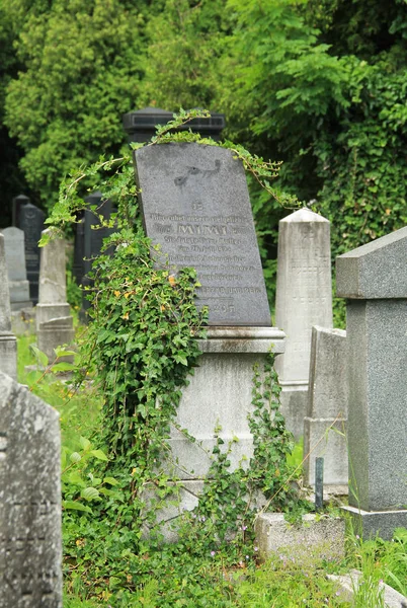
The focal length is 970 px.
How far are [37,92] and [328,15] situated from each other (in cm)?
1557

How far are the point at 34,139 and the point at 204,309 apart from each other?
25469mm

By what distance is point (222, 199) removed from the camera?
5.76 metres

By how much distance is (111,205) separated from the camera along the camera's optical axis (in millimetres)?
15281

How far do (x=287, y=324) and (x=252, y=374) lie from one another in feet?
11.3

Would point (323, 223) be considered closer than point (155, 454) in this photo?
No

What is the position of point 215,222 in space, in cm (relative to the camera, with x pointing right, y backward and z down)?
(7, -568, -48)

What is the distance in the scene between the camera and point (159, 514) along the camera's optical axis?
5.18 metres

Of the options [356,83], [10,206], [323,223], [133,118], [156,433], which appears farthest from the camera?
[10,206]

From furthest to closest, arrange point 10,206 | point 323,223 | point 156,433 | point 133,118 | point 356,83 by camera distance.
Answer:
point 10,206, point 356,83, point 133,118, point 323,223, point 156,433

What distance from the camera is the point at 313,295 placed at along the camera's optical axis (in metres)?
8.93

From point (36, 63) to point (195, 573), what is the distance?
87.6 ft

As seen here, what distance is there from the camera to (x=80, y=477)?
507 cm

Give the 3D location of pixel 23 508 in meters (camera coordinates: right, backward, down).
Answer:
(-0.52, -2.80, 0.59)

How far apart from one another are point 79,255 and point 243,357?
14.1 meters

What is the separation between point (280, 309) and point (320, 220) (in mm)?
890

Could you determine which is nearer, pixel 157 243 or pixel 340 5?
pixel 157 243

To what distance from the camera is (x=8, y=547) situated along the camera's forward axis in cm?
279

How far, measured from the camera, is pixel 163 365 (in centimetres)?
523

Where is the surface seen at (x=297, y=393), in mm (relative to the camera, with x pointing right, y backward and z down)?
(867, -9016, 829)

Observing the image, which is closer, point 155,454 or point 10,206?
point 155,454

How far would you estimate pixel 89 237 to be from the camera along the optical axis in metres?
15.2

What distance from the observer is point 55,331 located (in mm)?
13477
